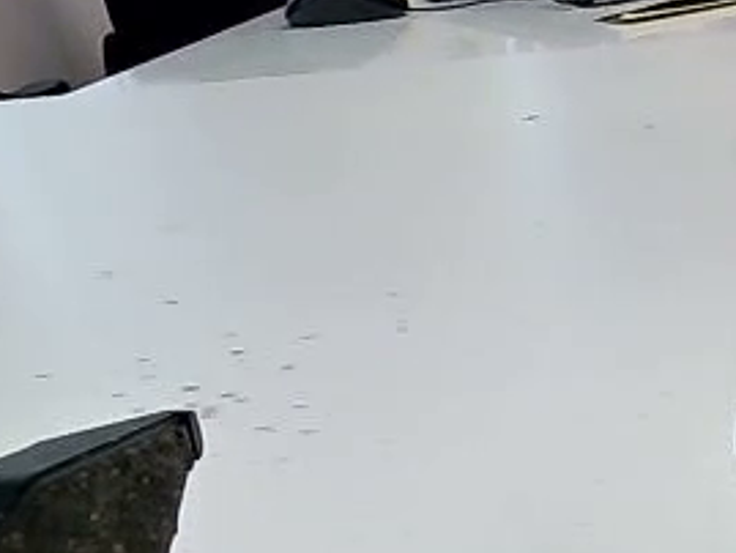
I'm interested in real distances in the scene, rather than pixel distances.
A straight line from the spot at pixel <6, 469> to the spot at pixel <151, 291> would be 22.2 centimetres long.
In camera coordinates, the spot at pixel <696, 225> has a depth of 26.4 centimetres.
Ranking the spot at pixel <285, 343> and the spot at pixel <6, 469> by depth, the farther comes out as the spot at pixel <285, 343>.
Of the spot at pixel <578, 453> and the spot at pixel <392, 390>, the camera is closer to the spot at pixel <578, 453>.
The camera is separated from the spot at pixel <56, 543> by 7.1 centimetres.
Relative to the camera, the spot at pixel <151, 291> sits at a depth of 29.2 centimetres.
